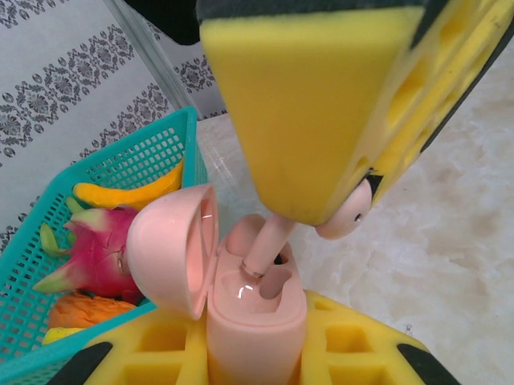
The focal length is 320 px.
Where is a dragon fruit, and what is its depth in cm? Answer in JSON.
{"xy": [95, 270], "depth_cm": 31.8}
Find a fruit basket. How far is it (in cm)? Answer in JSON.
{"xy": [140, 158], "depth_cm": 50.3}
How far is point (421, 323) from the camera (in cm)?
23.0
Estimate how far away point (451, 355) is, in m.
0.21
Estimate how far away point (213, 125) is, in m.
0.65
